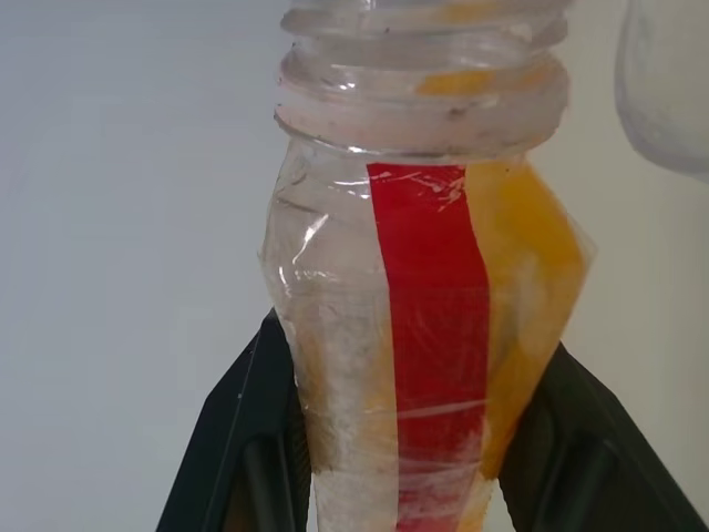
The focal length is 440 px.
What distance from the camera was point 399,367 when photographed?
0.204 feet

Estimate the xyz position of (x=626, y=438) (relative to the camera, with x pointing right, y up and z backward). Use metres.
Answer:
(0.039, -0.024, -0.062)

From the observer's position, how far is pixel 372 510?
0.246 ft

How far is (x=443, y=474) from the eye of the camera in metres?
0.069

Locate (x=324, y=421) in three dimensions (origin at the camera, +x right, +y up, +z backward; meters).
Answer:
(-0.005, -0.024, -0.068)

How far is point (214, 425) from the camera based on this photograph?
6.1 centimetres

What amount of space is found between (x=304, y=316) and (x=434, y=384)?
21mm

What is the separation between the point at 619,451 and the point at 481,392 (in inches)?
0.83

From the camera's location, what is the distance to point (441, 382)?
0.204ft

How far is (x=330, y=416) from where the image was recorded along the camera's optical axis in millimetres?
67

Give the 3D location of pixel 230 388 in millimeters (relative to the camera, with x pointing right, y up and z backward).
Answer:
(-19, -18, -65)

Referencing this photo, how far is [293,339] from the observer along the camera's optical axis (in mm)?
67

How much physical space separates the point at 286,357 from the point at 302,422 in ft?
0.035

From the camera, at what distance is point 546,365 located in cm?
6.3

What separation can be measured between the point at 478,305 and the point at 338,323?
0.019 metres

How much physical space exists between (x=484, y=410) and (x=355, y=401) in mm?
19

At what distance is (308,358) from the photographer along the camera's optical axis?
0.065 m
